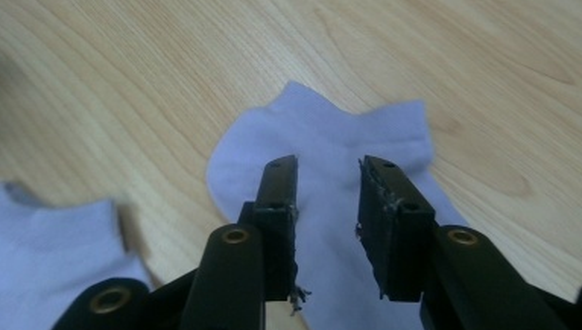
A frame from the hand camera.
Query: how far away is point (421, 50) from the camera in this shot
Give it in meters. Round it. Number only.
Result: 0.17
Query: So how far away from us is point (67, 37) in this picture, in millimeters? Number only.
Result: 180
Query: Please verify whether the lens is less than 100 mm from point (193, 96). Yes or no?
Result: no
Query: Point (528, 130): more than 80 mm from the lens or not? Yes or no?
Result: yes
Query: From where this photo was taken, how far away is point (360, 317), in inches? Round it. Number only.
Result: 5
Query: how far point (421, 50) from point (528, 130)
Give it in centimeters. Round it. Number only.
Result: 6
